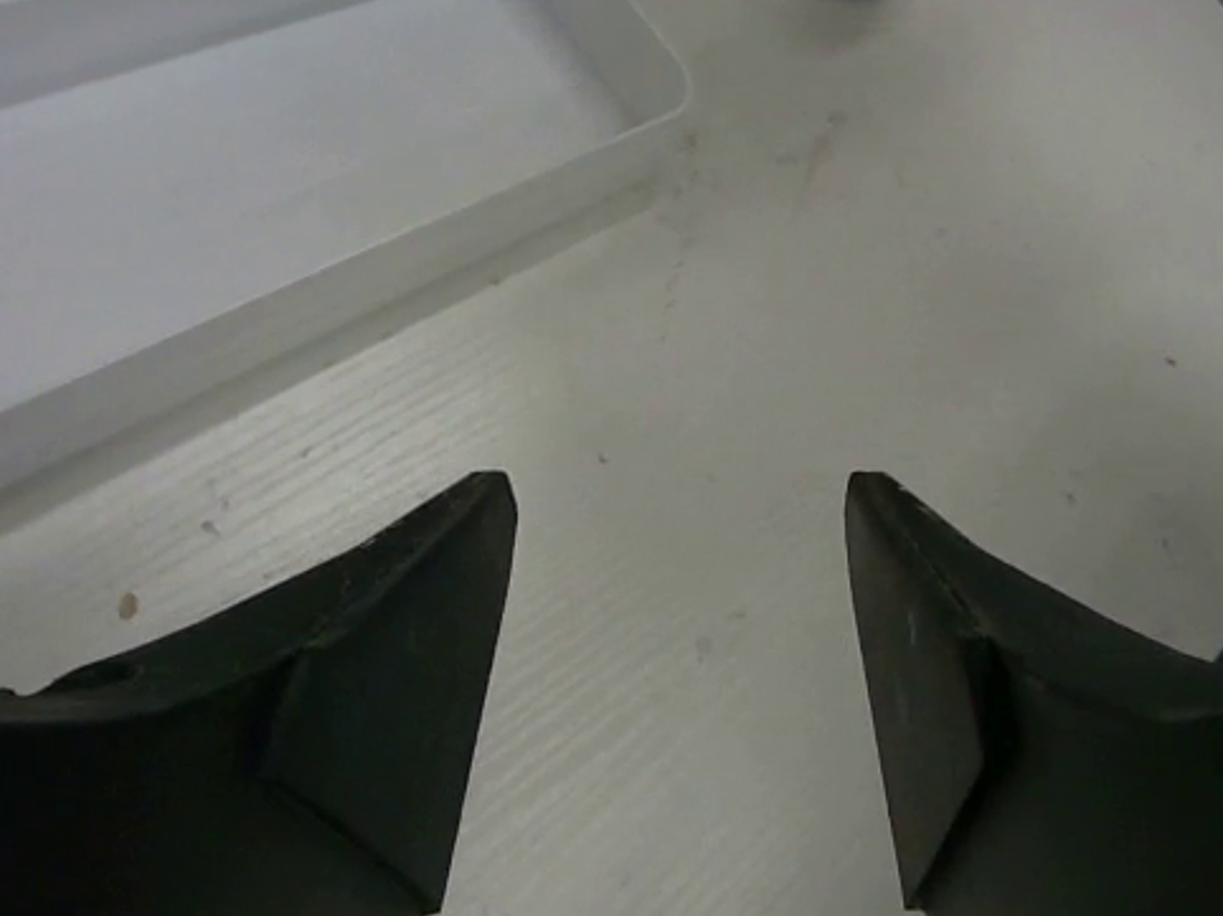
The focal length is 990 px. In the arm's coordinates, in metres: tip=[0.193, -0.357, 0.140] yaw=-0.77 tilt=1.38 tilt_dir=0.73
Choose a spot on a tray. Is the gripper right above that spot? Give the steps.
Tray: pixel (272, 52)
Spot straight below the gripper: (505, 665)
Error right in the picture ≈ -0.091 m
Error up in the picture ≈ 0.175 m
Picture right, in the arm's axes = (cos(yaw), sin(yaw)) = (cos(-0.77), sin(-0.77)) = (0.718, -0.696)
Picture up, in the arm's axes = (-sin(yaw), cos(yaw)) = (0.696, 0.718)
Move = error right · picture right + error up · picture up = -0.091 · (0.718, -0.696) + 0.175 · (0.696, 0.718) = (0.056, 0.189) m
Target = tip + move = (0.193, -0.357) + (0.056, 0.189) = (0.249, -0.168) m
Length of the move = √(0.056² + 0.189²) = 0.197 m
Lined up (within 0.02 m)? 0.197 ≥ 0.02, so no
